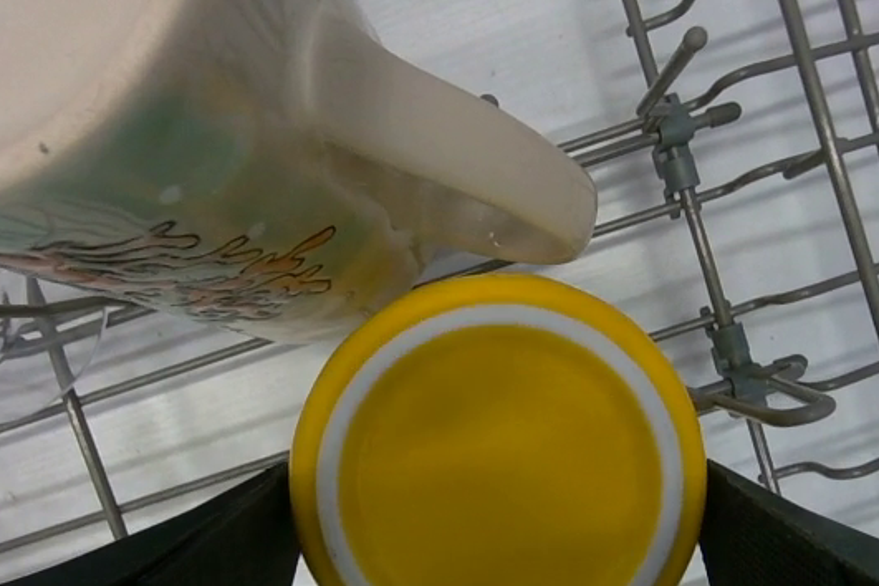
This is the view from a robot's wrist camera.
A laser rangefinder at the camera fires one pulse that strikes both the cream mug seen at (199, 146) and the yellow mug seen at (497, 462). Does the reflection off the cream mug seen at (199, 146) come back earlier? yes
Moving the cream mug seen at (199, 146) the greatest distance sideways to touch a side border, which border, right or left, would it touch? right
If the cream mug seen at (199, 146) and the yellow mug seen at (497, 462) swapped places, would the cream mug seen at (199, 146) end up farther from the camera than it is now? yes
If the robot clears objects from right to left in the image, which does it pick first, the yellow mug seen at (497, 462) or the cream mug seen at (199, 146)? the yellow mug
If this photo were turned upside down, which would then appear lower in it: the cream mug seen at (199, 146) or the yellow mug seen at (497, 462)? the cream mug
